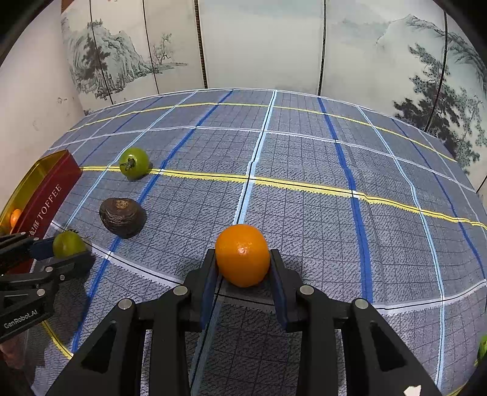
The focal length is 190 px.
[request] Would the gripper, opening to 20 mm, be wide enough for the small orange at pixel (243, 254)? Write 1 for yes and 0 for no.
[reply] 0
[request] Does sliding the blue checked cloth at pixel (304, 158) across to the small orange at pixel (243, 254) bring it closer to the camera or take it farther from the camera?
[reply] Closer.
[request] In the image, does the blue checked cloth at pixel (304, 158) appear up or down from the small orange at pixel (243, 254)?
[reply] Up.
